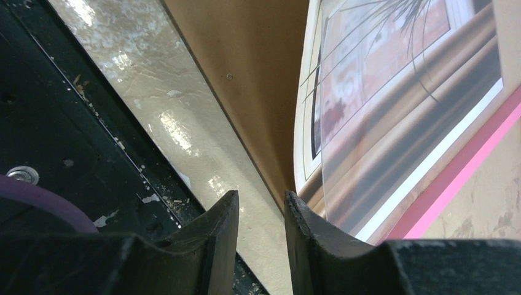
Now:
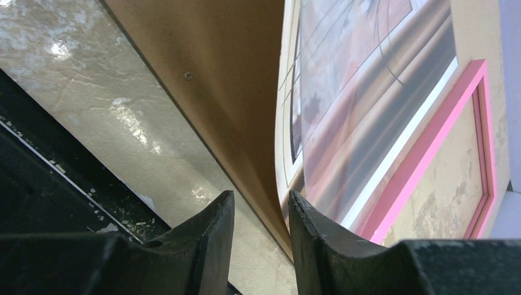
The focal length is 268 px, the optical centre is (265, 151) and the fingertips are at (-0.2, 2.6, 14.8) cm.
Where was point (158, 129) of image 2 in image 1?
[201, 119]
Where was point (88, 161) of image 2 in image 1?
[142, 141]
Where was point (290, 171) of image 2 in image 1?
[309, 166]
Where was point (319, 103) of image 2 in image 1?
[344, 108]
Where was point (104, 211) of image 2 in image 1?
[149, 184]
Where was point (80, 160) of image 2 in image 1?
[136, 140]
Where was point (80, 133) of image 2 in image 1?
[140, 115]
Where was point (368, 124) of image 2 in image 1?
[396, 135]
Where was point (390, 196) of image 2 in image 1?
[416, 212]
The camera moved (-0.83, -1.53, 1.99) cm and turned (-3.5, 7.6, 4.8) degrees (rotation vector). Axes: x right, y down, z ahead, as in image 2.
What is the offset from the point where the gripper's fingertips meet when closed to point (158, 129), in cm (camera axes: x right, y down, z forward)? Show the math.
Match in image 1: (201, 119)
Lens distortion: small
With the camera's turn undone = (201, 119) rotated by (3.5, -7.6, -4.8) degrees = (158, 108)
Parallax in y = 108 - 129 = -21 px
Pixels from centre = 108 - 151 = -43 px
Depth = (focal length * move down - pixels from centre * move ahead) / parallax = (268 * (-1.53) - (-43) * 1.99) / (-21) = (-410.04 - (-85.57)) / (-21) = -324.47 / (-21) = 15.5 cm
Right of the camera = (x - centre x) * depth / focal length = (158 - 265) * 15.5 / 268 = -6.2 cm
Down from the camera = (y - centre y) * depth / focal length = (129 - 151) * 15.5 / 268 = -1.3 cm
Offset = (right, down, depth) - fingertips = (-6.2, -1.3, 15.5) - (-0.2, 2.6, 14.8) = (-6.0, -3.9, 0.7) cm
Between the fingers? no
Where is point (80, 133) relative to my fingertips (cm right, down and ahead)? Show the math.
Match in image 1: (140, 115)
Lens distortion: small
With the camera's turn undone = (140, 115) rotated by (3.5, -7.6, -4.8) degrees = (89, 108)
Parallax in y = 108 - 133 = -25 px
Pixels from centre = 108 - 151 = -43 px
Depth = (focal length * move down - pixels from centre * move ahead) / parallax = (268 * (-1.53) - (-43) * 1.99) / (-25) = (-410.04 - (-85.57)) / (-25) = -324.47 / (-25) = 13.0 cm
Right of the camera = (x - centre x) * depth / focal length = (80 - 265) * 13.0 / 268 = -9.0 cm
Down from the camera = (y - centre y) * depth / focal length = (133 - 151) * 13.0 / 268 = -0.9 cm
Offset = (right, down, depth) - fingertips = (-9.0, -0.9, 13.0) - (-0.2, 2.6, 14.8) = (-8.8, -3.5, -1.8) cm
Between the fingers? no
